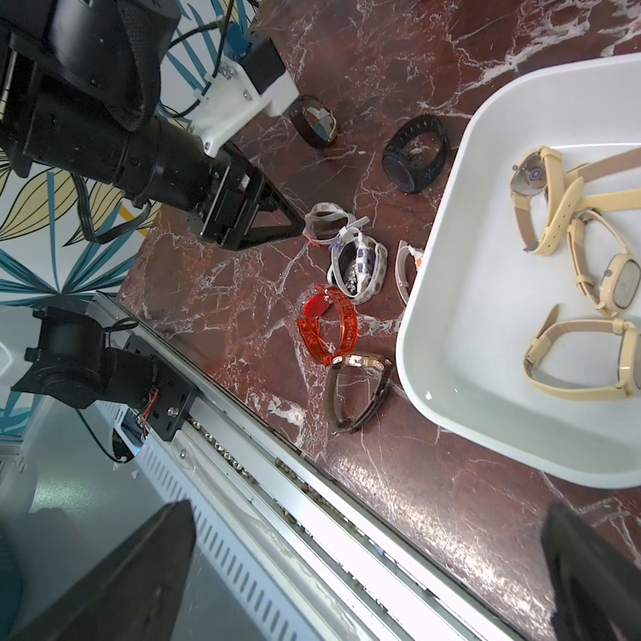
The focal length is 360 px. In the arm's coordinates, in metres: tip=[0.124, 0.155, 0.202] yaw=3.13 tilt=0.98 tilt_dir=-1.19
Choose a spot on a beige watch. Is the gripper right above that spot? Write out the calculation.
Beige watch: at (634, 345)
Going straight down, the gripper lands at: (501, 499)
Offset right in the image ≈ 0.092 m
Offset up in the image ≈ 0.080 m
Image right, in the arm's axes = (cos(yaw), sin(yaw)) = (cos(3.13), sin(3.13)) = (-1.000, 0.012)
Image up, in the arm's axes = (-sin(yaw), cos(yaw)) = (-0.012, -1.000)
Move = offset right * image right + offset up * image up = 0.092 * (-1.000, 0.012) + 0.080 * (-0.012, -1.000) = (-0.093, -0.079) m
Target = tip + move = (0.124, 0.155) + (-0.093, -0.079) = (0.031, 0.076) m
Distance to move = sqrt((-0.093)^2 + (-0.079)^2) = 0.122 m
Lined up (within 0.02 m)? 0.122 >= 0.02, so no
